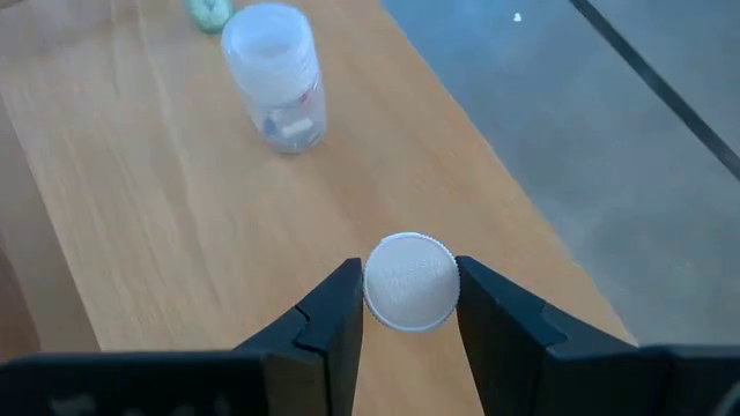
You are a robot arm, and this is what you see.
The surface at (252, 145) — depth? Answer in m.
0.178 metres or so.
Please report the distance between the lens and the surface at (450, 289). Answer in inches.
Roughly 3.9 inches from the viewpoint.
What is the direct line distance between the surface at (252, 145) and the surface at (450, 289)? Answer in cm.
It's about 12.3 centimetres.
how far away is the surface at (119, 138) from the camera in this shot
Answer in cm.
I'd say 17.6 centimetres.
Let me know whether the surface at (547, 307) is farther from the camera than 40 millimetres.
Yes.
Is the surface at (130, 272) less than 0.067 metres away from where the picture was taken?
No.
